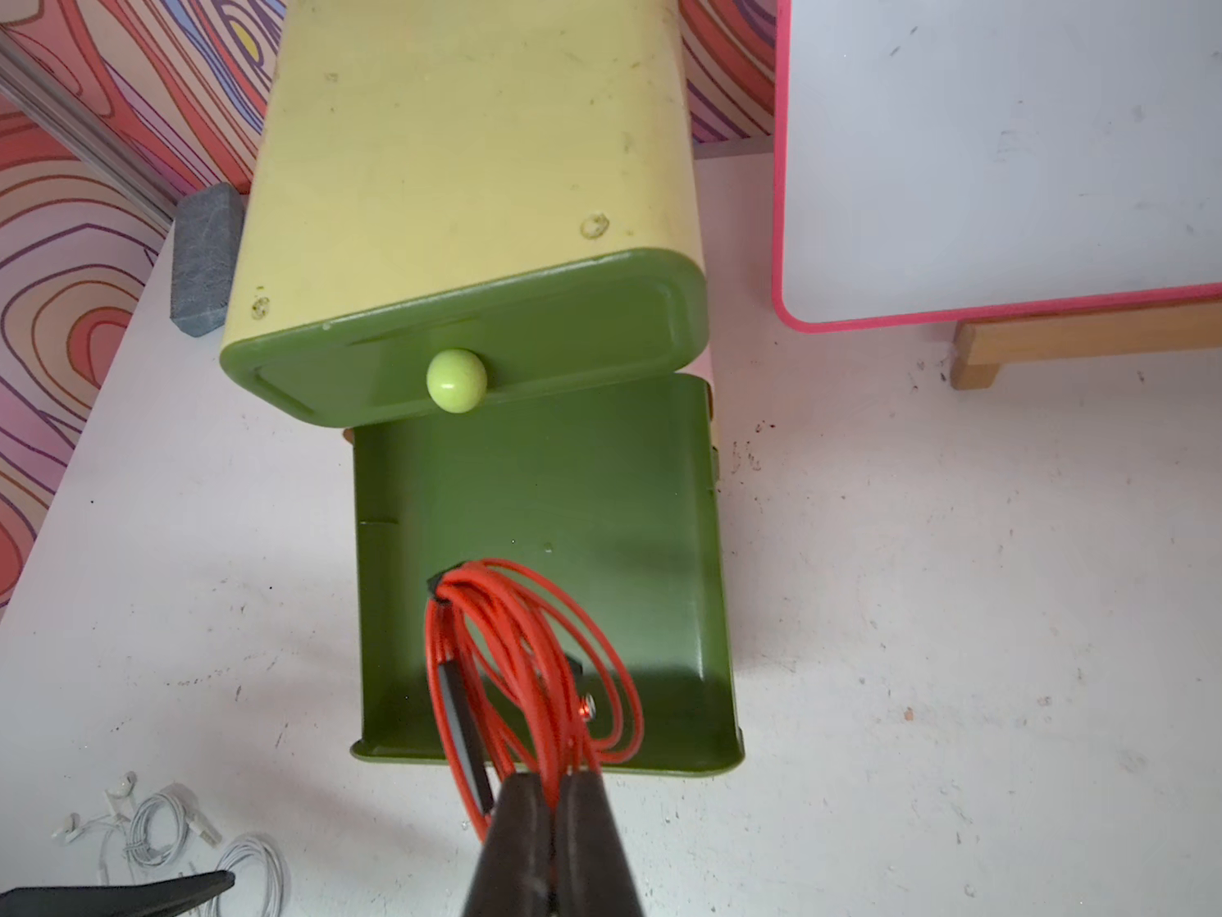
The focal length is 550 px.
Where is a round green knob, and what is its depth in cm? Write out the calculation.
Position in the image: (455, 374)
Edges: (426, 380), (486, 380)
Size in the image = 486 - 426 = 60 px
Physical size ~ 2.3 cm
Depth = focal length * physical size / size in the image = 550 * 2.3 / 60 = 21.1 cm
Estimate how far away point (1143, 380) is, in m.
0.32
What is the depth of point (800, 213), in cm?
29.3
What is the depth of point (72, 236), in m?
0.63
